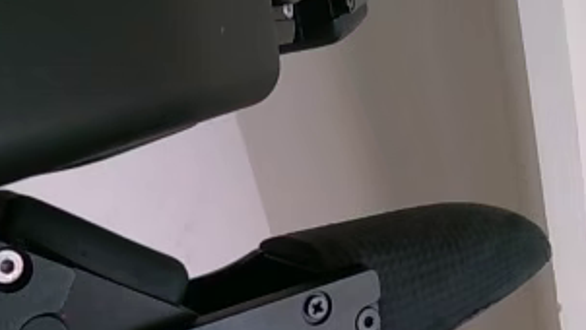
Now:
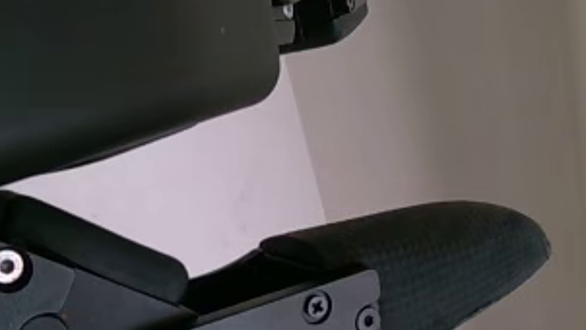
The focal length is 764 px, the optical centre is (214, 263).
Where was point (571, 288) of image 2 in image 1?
[514, 300]
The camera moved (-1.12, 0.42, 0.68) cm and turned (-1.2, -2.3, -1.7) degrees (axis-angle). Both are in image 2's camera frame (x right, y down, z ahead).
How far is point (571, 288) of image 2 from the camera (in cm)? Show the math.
In image 1: (514, 300)
Lens distortion: small
Corrected for the turn = (514, 300) rotated by (1.2, 2.3, 1.7) degrees = (549, 294)
Disparity in x = 549 - 571 = -22 px
Pixels from centre = 549 - 214 = 335 px
Depth = (focal length * move right - pixels from centre * move ahead) / disparity = (764 * (-1.12) - 335 * 0.68) / (-22) = (-855.68 - 227.8) / (-22) = -1083.48 / (-22) = 49.2 cm
